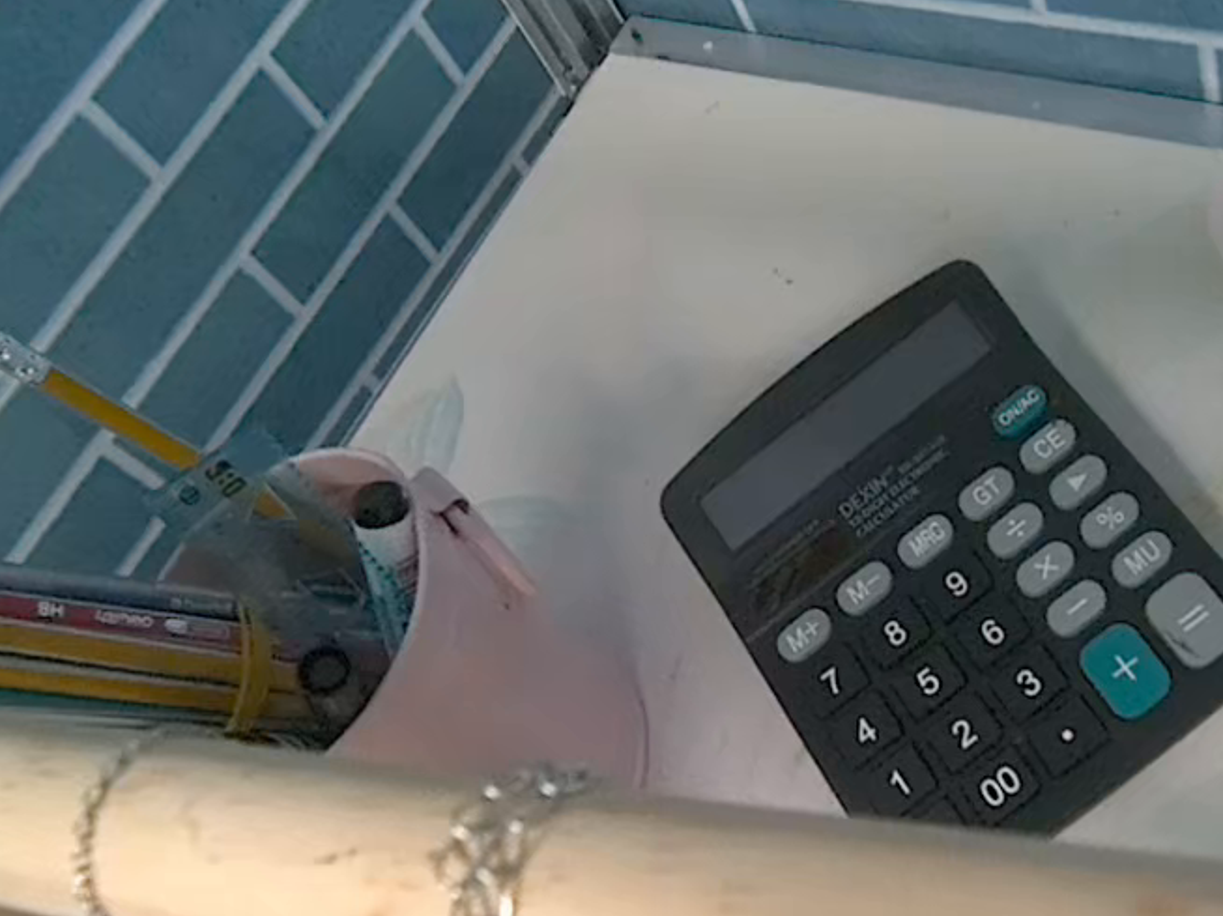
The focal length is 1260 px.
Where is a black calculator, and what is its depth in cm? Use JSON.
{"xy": [993, 625], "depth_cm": 34.7}
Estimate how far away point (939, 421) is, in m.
0.374
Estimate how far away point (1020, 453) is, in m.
0.364
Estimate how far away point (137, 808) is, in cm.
11.4
